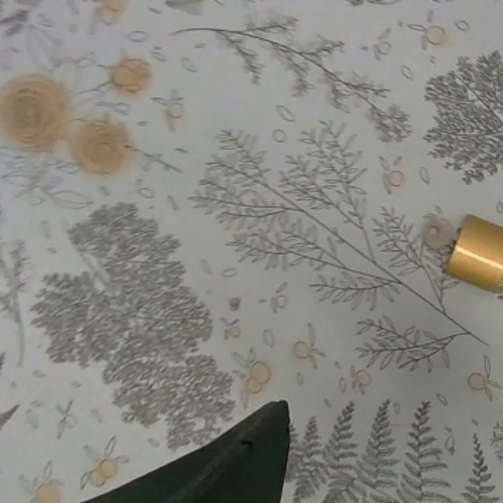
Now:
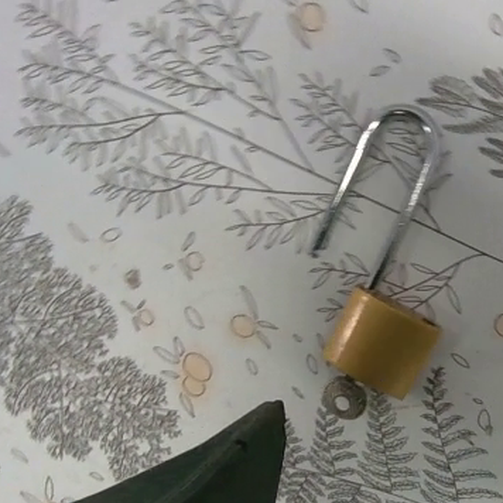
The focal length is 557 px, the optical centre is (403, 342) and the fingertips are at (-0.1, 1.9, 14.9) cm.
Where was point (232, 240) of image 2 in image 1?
[311, 293]
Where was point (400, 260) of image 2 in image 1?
[417, 327]
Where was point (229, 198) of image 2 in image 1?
[317, 267]
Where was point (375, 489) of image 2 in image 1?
[364, 483]
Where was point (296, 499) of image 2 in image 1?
[303, 483]
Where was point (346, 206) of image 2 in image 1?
[391, 288]
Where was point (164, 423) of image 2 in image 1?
[222, 409]
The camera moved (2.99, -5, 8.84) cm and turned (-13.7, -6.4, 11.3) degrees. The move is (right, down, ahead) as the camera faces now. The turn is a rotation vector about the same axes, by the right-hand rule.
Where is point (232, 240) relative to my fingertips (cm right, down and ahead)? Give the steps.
In image 1: (311, 293)
Lens distortion: small
With the camera's turn undone = (311, 293) rotated by (13.7, 6.4, -11.3) degrees = (350, 170)
Parallax in x = 350 - 232 = 118 px
Pixels from centre = 350 - 403 = -53 px
Depth = (focal length * move right - pixels from centre * move ahead) / parallax = (557 * 2.99 - (-53) * 8.84) / 118 = (1665.43 - (-468.52)) / 118 = 2133.95 / 118 = 18.1 cm
Right of the camera = (x - centre x) * depth / focal length = (232 - 403) * 18.1 / 557 = -5.6 cm
Down from the camera = (y - centre y) * depth / focal length = (240 - 342) * 18.1 / 557 = -3.3 cm
From the fingertips = (right, down, depth) - fingertips = (-5.6, -3.3, 18.1) - (-0.1, 1.9, 14.9) = (-5.5, -5.2, 3.2) cm
Is that point where the fingertips would close? no
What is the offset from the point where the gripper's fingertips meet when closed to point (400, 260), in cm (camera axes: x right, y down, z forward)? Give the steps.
In image 1: (417, 327)
Lens distortion: small
With the camera's turn undone = (417, 327) rotated by (13.7, 6.4, -11.3) degrees = (464, 181)
Parallax in y = 181 - 260 = -79 px
Pixels from centre = 181 - 342 = -161 px
Depth = (focal length * move down - pixels from centre * move ahead) / parallax = (557 * (-5) - (-161) * 8.84) / (-79) = (-2785 - (-1423.24)) / (-79) = -1361.76 / (-79) = 17.2 cm
Right of the camera = (x - centre x) * depth / focal length = (400 - 403) * 17.2 / 557 = -0.1 cm
Down from the camera = (y - centre y) * depth / focal length = (260 - 342) * 17.2 / 557 = -2.5 cm
From the fingertips = (right, down, depth) - fingertips = (-0.1, -2.5, 17.2) - (-0.1, 1.9, 14.9) = (0.0, -4.4, 2.3) cm
Is that point where the fingertips would close? no
